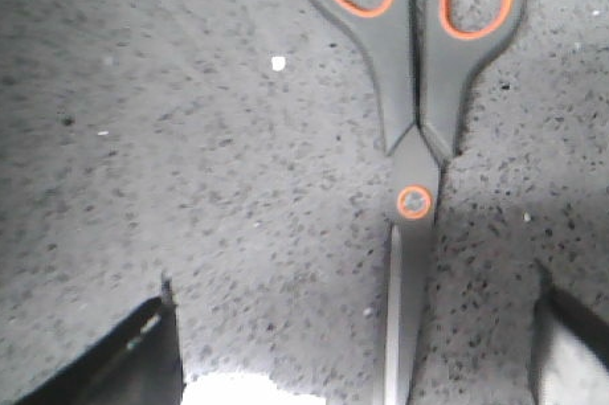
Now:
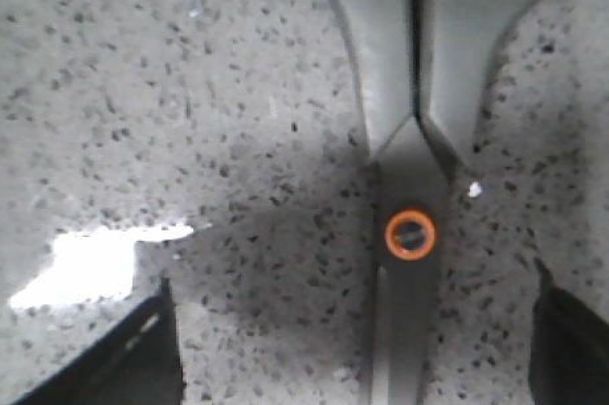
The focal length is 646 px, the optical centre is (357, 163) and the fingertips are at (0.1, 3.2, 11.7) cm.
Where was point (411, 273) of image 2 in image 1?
[415, 231]
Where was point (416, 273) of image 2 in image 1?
[418, 232]
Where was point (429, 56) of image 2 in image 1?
[425, 88]
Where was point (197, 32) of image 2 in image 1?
[279, 79]
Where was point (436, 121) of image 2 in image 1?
[430, 127]
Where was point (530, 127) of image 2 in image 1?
[495, 138]
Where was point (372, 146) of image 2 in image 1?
[388, 143]
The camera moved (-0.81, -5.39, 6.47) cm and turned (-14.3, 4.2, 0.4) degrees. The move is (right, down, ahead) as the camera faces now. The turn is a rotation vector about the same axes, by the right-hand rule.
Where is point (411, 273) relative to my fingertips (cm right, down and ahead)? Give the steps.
Same point in image 1: (415, 231)
Lens distortion: small
Without the rotation = (415, 231) rotated by (14.3, -4.2, -0.4) degrees = (367, 69)
Disparity in y = 69 - 273 = -204 px
Pixels from centre = 69 - 163 = -94 px
Depth = (focal length * move down - pixels from centre * move ahead) / disparity = (646 * (-5.39) - (-94) * 6.47) / (-204) = (-3481.94 - (-608.18)) / (-204) = -2873.76 / (-204) = 14.1 cm
Right of the camera = (x - centre x) * depth / focal length = (411 - 357) * 14.1 / 646 = 1.2 cm
Down from the camera = (y - centre y) * depth / focal length = (273 - 163) * 14.1 / 646 = 2.4 cm
Offset = (right, down, depth) - fingertips = (1.2, 2.4, 14.1) - (0.1, 3.2, 11.7) = (1.1, -0.8, 2.4) cm
Is that point where the fingertips would close? no
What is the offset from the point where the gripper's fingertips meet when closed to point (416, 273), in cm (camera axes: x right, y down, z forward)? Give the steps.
Same point in image 1: (418, 232)
Lens distortion: small
Without the rotation = (418, 232) rotated by (14.3, -4.2, -0.4) degrees = (370, 70)
Disparity in y = 70 - 273 = -203 px
Pixels from centre = 70 - 163 = -93 px
Depth = (focal length * move down - pixels from centre * move ahead) / disparity = (646 * (-5.39) - (-93) * 6.47) / (-203) = (-3481.94 - (-601.71)) / (-203) = -2880.23 / (-203) = 14.2 cm
Right of the camera = (x - centre x) * depth / focal length = (416 - 357) * 14.2 / 646 = 1.3 cm
Down from the camera = (y - centre y) * depth / focal length = (273 - 163) * 14.2 / 646 = 2.4 cm
Offset = (right, down, depth) - fingertips = (1.3, 2.4, 14.2) - (0.1, 3.2, 11.7) = (1.2, -0.8, 2.5) cm
Is that point where the fingertips would close? no
